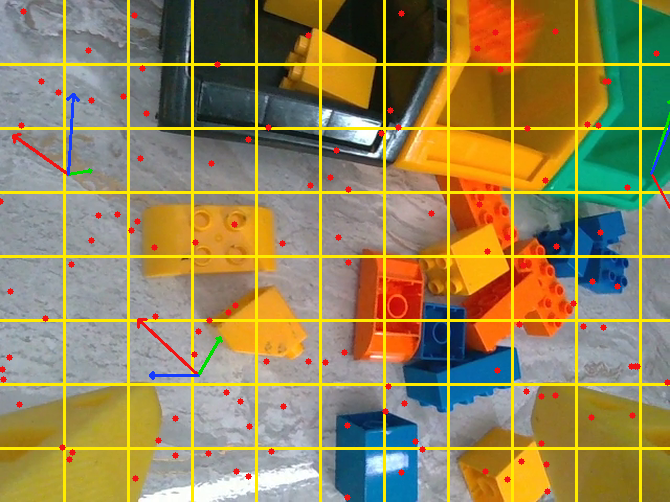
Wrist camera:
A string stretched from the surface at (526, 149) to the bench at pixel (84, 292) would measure 25.6 centimetres.
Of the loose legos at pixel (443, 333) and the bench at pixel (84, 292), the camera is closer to the bench.
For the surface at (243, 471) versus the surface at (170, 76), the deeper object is the surface at (243, 471).
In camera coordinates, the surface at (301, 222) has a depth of 23.0 centimetres.
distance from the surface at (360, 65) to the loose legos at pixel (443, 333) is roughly 15.7 centimetres
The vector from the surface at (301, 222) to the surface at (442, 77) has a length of 10.3 centimetres.
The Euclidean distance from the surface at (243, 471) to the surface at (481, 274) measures 16.8 centimetres.
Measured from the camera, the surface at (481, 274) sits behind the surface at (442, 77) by 4.8 centimetres.
